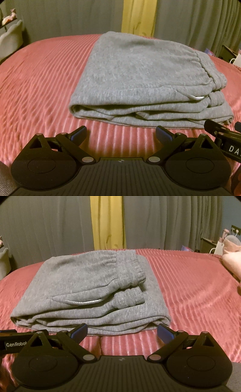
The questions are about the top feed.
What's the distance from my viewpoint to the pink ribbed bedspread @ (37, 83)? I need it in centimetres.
23.4 cm.
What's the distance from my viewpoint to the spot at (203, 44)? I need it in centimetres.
87.7 cm.
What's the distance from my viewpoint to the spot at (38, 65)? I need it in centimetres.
28.4 cm.
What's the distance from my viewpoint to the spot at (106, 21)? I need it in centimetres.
80.7 cm.
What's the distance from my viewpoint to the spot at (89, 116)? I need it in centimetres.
16.9 cm.
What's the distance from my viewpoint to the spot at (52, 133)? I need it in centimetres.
15.9 cm.
